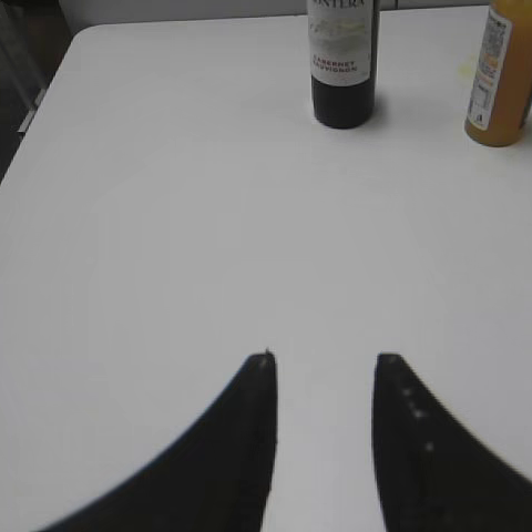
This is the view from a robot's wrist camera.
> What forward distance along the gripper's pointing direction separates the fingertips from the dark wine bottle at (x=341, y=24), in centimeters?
approx. 36.8 centimeters
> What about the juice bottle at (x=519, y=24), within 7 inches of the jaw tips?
nope
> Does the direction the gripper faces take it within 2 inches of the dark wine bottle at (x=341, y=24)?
nope
